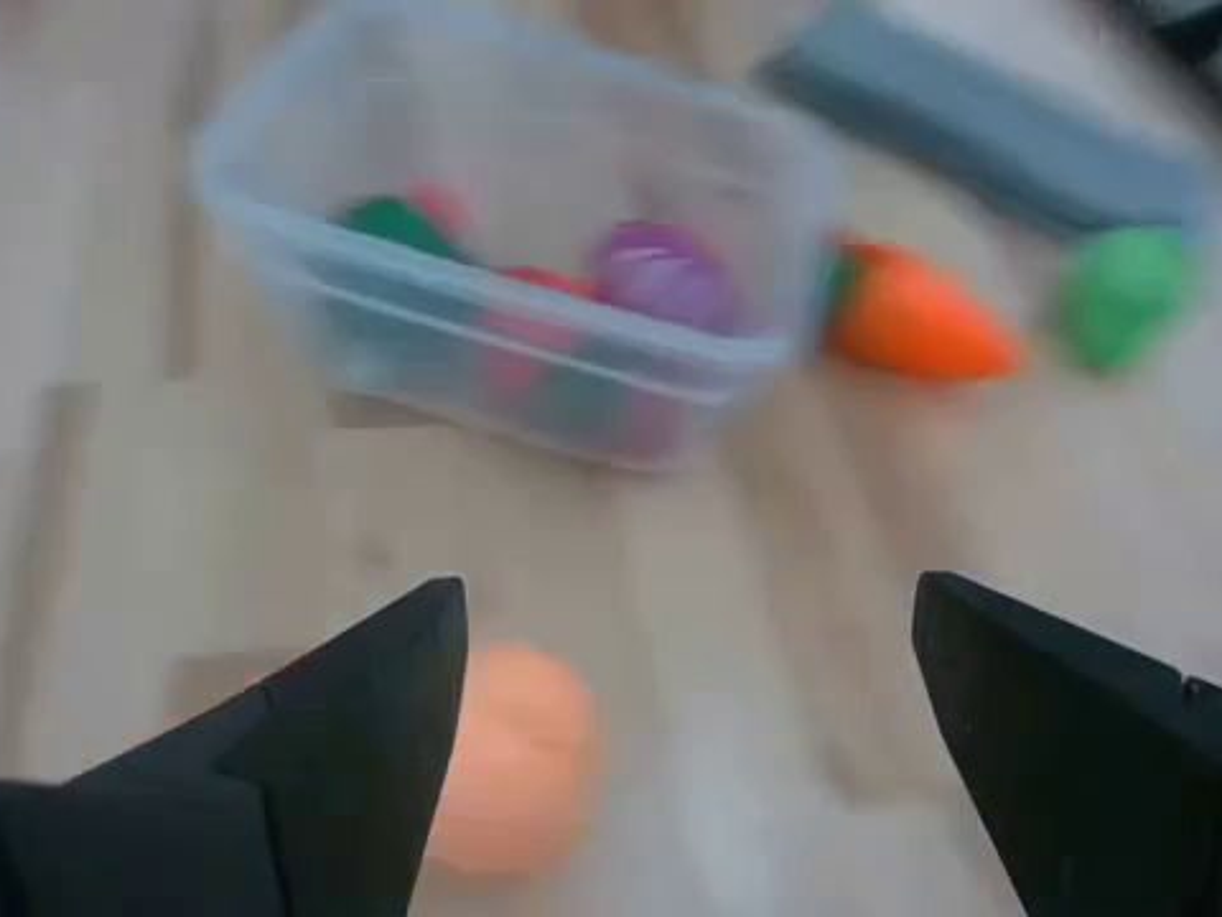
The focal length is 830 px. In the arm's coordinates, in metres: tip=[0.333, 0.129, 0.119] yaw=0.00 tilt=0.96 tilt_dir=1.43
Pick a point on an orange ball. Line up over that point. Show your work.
Orange ball: at (518, 790)
Going straight down, the gripper lands at: (574, 781)
Error right in the picture ≈ -0.013 m
Error up in the picture ≈ -0.004 m
Picture right, in the arm's axes = (cos(yaw), sin(yaw)) = (cos(0.00), sin(0.00)) = (1.000, 0.000)
Picture up, in the arm's axes = (-sin(yaw), cos(yaw)) = (0.000, 1.000)
Move = error right × picture right + error up × picture up = -0.013 × (1.000, 0.000) + (-0.004) × (0.000, 1.000) = (-0.013, -0.004) m
Goal = tip + move = (0.333, 0.129) + (-0.013, -0.004) = (0.320, 0.125) m
Length of the move = √((-0.013)² + (-0.004)²) = 0.014 m
Lined up before the move (within 0.02 m)? 0.014 < 0.02, so yes
